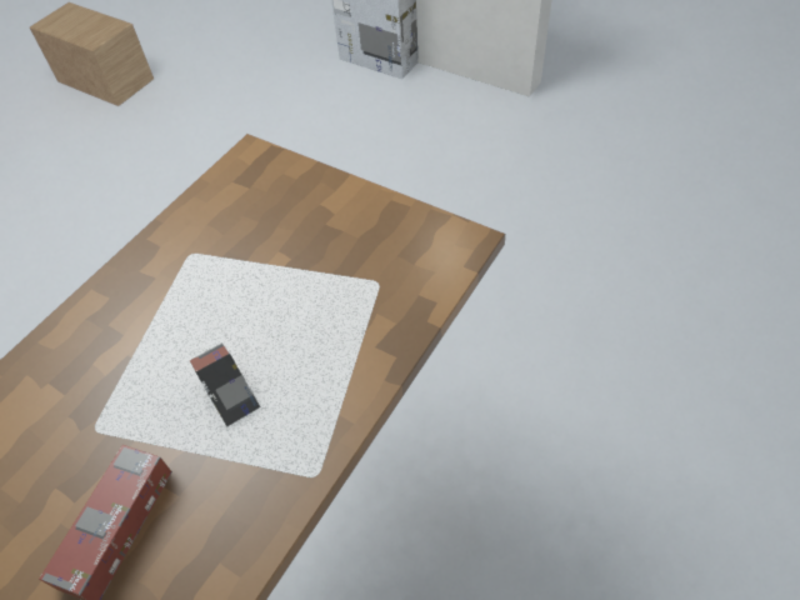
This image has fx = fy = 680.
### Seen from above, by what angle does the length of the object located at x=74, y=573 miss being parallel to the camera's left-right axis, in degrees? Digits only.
71

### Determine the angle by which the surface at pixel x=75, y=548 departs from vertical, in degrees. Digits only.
90

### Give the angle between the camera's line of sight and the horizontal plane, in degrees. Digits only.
53

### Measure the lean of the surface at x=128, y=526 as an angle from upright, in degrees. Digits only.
1

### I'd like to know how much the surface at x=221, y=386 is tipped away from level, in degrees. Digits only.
38

